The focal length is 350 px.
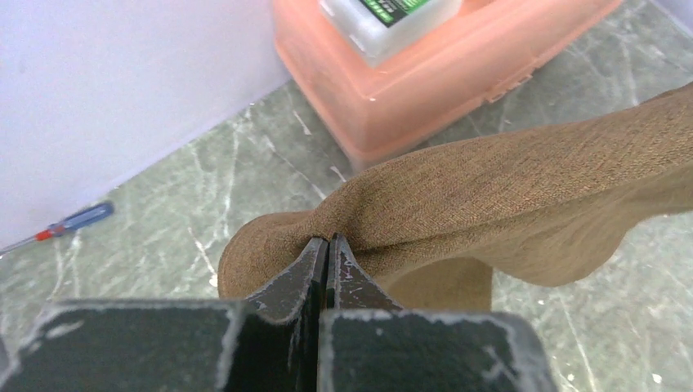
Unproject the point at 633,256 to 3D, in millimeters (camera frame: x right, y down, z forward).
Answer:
(397, 80, 480)

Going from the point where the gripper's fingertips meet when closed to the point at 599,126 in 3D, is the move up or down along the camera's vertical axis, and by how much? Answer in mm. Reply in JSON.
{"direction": "up", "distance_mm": 46}

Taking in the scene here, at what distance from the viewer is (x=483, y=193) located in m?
0.142

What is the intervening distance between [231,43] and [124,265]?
336 millimetres

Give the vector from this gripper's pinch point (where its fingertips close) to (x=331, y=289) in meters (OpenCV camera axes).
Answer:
(0.003, 0.005, -0.061)

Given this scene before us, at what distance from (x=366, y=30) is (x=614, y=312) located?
0.477 metres

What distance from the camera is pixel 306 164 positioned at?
525 millimetres

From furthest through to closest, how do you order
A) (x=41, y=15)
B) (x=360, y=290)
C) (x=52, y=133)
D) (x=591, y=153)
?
(x=52, y=133)
(x=41, y=15)
(x=591, y=153)
(x=360, y=290)

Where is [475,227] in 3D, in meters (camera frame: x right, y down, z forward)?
(0.055, 0.012, 0.149)

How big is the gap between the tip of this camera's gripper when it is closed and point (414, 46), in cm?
24.7

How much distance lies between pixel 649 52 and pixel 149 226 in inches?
32.38

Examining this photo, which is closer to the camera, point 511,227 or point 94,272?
point 511,227

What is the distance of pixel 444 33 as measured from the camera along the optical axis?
33.1 centimetres

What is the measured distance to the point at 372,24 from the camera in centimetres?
28.3

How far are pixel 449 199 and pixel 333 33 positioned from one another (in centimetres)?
24.8

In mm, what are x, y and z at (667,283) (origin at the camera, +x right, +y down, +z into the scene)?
(433, 115, 469)

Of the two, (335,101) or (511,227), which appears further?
(335,101)

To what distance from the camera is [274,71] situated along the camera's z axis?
1.704ft

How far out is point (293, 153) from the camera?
1.738 feet

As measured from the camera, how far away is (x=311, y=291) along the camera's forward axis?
8.6 cm

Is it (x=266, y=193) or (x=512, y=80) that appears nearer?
(x=512, y=80)

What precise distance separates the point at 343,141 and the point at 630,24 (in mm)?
548

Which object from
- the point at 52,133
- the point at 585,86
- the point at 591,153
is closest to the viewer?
the point at 591,153

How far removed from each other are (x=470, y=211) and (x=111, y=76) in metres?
0.406

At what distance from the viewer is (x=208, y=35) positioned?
1.326ft

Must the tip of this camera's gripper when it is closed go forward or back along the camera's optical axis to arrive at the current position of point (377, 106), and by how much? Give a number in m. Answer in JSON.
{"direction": "forward", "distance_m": 0.189}

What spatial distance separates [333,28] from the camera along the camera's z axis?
32.8 centimetres
